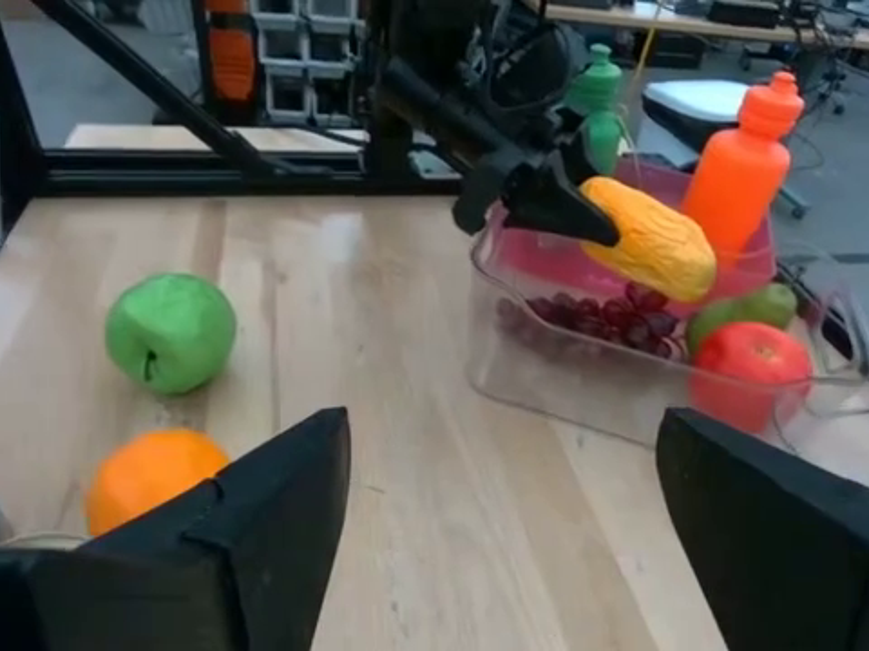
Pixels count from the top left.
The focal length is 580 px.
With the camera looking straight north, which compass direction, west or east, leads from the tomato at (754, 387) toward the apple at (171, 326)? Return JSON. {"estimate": "west"}
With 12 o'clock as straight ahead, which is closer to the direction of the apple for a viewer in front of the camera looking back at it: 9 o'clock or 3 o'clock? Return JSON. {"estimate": "3 o'clock"}
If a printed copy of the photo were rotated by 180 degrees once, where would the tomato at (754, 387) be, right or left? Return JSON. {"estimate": "left"}
